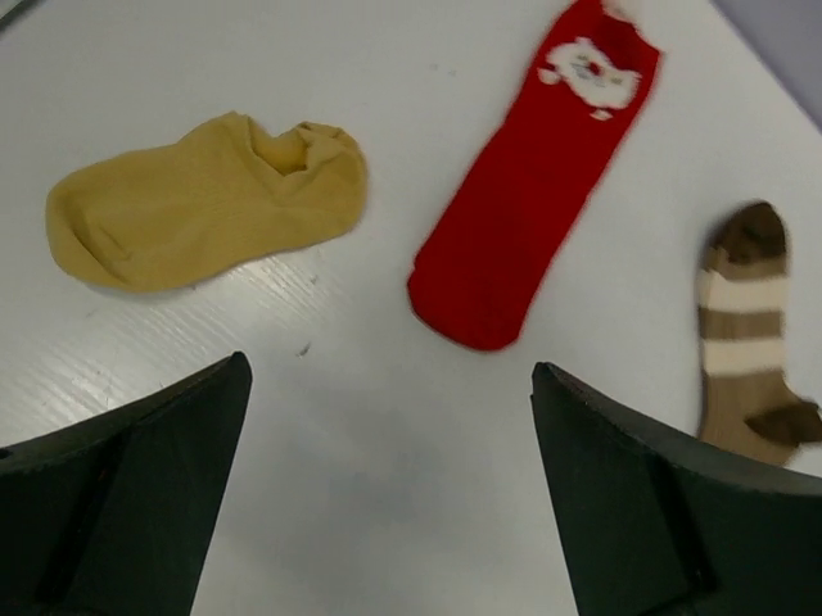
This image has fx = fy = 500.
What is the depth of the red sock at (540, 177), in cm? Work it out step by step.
True span ~ 7.6 cm
Opposite edges: (485, 147), (584, 201)
Apparent span = sqrt((584 - 485)**2 + (201 - 147)**2) = 113 px
Depth = focal length * true span / apparent span = 500 * 7.6 / 113 = 33.6 cm
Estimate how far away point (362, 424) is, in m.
0.294
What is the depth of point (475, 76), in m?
0.320
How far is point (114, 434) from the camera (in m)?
0.087
